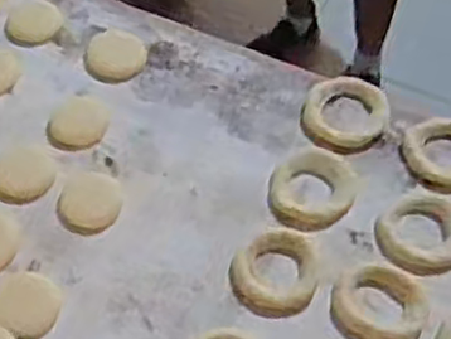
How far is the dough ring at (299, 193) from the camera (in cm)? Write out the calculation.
Endpoints: (267, 189), (356, 189)
True span ≈ 6.7 cm
Span in pixels = 356 - 267 = 89 px
Focal length ≈ 850 px
Depth = focal length × true span / span in pixels = 850 × 6.7 / 89 = 64.0 cm
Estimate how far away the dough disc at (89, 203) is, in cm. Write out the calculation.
Endpoints: (57, 203), (122, 203)
True span ≈ 4.9 cm
Span in pixels = 122 - 57 = 65 px
Depth = focal length × true span / span in pixels = 850 × 4.9 / 65 = 64.1 cm
